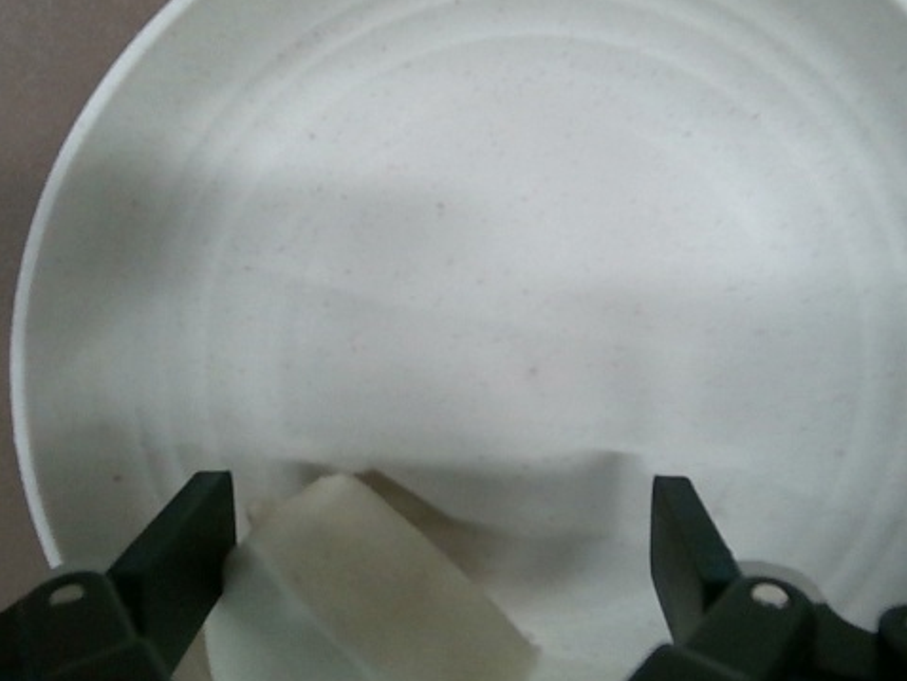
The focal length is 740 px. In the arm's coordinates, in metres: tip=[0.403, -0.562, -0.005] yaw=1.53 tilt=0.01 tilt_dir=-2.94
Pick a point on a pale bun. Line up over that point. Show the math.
Pale bun: at (374, 600)
Spot straight below the gripper: (443, 521)
Gap right in the image ≈ -0.010 m
Gap up in the image ≈ 0.001 m
Image right, in the arm's axes = (cos(yaw), sin(yaw)) = (cos(1.53), sin(1.53)) = (0.041, 0.999)
Image up, in the arm's axes = (-sin(yaw), cos(yaw)) = (-0.999, 0.041)
Move = gap right × image right + gap up × image up = -0.010 × (0.041, 0.999) + 0.001 × (-0.999, 0.041) = (-0.001, -0.010) m
New position = tip + move = (0.403, -0.562) + (-0.001, -0.010) = (0.402, -0.572) m
Length of the move = √((-0.001)² + (-0.010)²) = 0.010 m
Lined up already (within 0.02 m)? 0.010 < 0.02, so yes
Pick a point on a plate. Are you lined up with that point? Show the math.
Plate: at (560, 217)
Spot straight below the gripper: (443, 521)
Gap right in the image ≈ 0.025 m
Gap up in the image ≈ 0.068 m
Image right, in the arm's axes = (cos(yaw), sin(yaw)) = (cos(1.53), sin(1.53)) = (0.041, 0.999)
Image up, in the arm's axes = (-sin(yaw), cos(yaw)) = (-0.999, 0.041)
Move = gap right × image right + gap up × image up = 0.025 × (0.041, 0.999) + 0.068 × (-0.999, 0.041) = (-0.067, 0.028) m
New position = tip + move = (0.403, -0.562) + (-0.067, 0.028) = (0.336, -0.534) m
Length of the move = √((-0.067)² + 0.028²) = 0.073 m
Lined up (within 0.02 m)? 0.073 ≥ 0.02, so no
